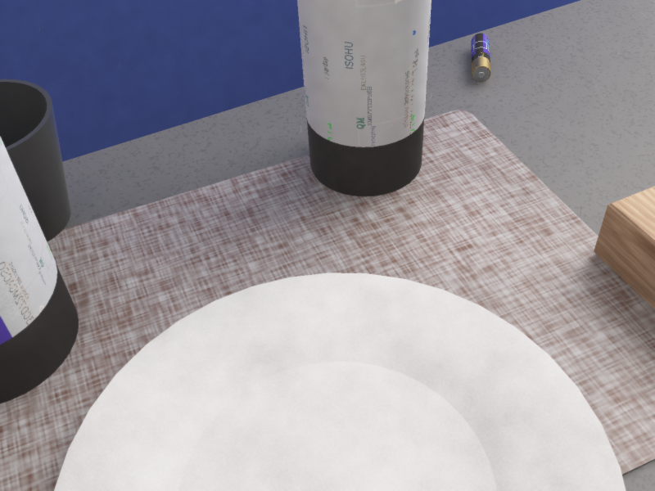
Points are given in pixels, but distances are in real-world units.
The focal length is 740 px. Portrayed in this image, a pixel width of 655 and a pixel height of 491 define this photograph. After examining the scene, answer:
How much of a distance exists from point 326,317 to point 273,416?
6.1 centimetres

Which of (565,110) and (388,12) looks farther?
(565,110)

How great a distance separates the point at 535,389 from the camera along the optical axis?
352 millimetres

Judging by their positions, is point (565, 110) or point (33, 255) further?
point (565, 110)

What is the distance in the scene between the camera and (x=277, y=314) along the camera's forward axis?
39.3cm

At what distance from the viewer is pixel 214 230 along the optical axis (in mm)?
459

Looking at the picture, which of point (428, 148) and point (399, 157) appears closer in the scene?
point (399, 157)

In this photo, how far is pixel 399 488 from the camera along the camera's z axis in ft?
1.078

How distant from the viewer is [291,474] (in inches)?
13.22

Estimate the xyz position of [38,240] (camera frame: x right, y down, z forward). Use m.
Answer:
(-0.141, -0.002, 0.358)

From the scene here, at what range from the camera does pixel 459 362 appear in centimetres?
36.8

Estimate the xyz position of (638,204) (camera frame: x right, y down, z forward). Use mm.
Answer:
(169, -23, 401)

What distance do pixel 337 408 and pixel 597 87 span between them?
0.343 metres

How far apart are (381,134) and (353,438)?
0.185 meters

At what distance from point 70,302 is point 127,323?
3.3 cm

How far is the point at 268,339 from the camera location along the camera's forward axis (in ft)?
1.260

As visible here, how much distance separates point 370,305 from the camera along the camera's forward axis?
394 mm
